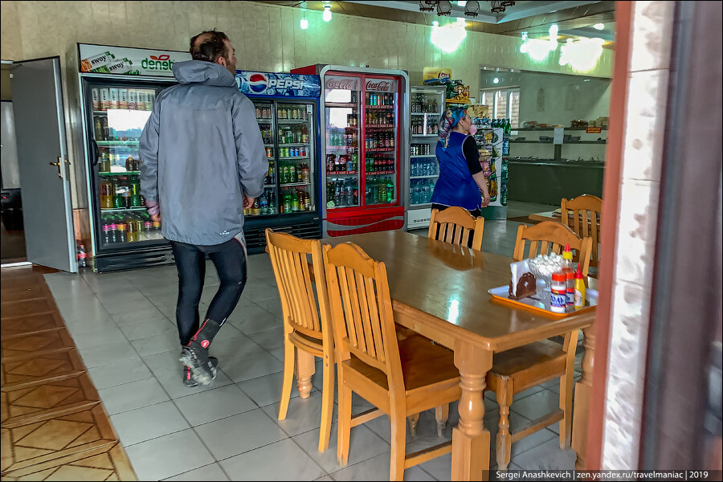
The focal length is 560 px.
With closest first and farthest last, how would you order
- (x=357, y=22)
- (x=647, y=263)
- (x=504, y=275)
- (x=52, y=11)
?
(x=647, y=263)
(x=504, y=275)
(x=52, y=11)
(x=357, y=22)

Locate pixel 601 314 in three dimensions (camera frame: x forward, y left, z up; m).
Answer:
(1.53, -0.65, -0.20)

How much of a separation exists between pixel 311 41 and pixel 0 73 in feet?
16.9

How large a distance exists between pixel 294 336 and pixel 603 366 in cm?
153

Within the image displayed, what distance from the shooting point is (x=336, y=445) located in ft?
8.14

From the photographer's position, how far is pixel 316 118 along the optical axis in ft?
22.0

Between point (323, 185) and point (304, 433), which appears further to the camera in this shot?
point (323, 185)

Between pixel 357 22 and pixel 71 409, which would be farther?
pixel 357 22

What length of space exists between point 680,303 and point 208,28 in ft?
21.4

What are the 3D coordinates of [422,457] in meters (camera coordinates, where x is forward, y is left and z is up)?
(2.14, -0.23, -0.82)

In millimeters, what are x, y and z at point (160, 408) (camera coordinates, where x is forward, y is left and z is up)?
(2869, 1022, -851)

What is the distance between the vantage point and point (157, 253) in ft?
19.4

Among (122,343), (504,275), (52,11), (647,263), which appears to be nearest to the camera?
(647,263)

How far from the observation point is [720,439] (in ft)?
4.25

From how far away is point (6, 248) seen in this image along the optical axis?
716 cm

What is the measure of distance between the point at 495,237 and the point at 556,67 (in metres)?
4.61

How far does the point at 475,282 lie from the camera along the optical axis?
7.98 feet

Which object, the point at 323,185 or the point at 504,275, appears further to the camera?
the point at 323,185

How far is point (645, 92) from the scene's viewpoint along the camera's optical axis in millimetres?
1381

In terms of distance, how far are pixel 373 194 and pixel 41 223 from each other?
396 centimetres

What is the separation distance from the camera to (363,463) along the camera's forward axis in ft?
7.71

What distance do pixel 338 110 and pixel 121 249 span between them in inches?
122

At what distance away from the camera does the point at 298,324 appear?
2.64m
